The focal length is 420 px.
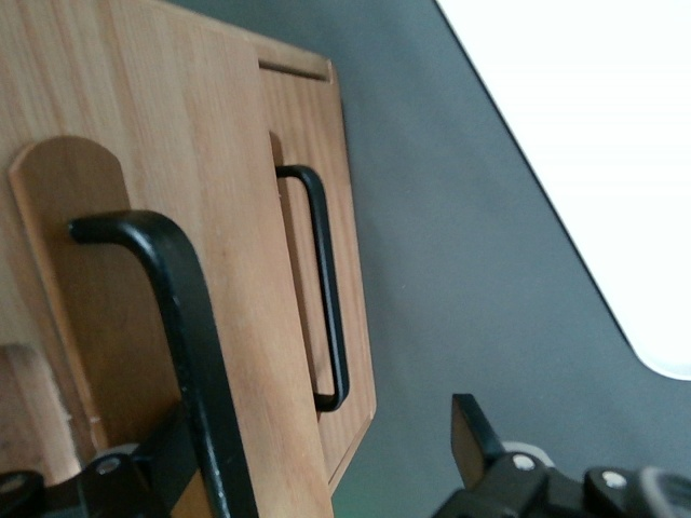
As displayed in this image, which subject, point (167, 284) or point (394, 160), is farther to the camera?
point (394, 160)

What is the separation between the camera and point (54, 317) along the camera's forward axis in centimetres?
11.6

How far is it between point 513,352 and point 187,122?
0.32 metres

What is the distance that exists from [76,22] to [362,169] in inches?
10.55

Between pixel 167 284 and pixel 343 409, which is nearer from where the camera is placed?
pixel 167 284

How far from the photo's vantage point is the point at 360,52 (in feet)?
1.13

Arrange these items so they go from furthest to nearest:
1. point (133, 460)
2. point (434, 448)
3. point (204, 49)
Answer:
point (434, 448)
point (204, 49)
point (133, 460)

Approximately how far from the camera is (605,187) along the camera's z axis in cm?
30.2

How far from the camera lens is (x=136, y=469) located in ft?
0.32

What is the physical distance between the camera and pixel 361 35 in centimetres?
34.1

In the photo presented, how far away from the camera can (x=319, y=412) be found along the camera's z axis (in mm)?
320

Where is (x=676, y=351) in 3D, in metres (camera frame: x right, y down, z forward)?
(0.248, 0.070, 0.314)

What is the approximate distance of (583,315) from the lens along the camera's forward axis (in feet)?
1.10

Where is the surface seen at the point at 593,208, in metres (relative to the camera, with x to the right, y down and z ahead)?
(0.181, -0.038, 0.309)

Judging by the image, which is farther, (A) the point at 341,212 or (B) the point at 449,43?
(A) the point at 341,212

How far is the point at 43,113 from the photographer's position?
11.6 cm

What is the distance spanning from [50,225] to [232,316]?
80mm

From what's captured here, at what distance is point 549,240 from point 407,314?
0.14m

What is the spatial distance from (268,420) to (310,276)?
12.3 cm

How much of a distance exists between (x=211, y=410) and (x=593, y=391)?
34.8cm

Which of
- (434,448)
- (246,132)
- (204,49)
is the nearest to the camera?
(204,49)

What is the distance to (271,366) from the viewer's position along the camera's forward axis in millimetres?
201

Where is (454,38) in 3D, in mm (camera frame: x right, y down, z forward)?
(79, -169, 315)
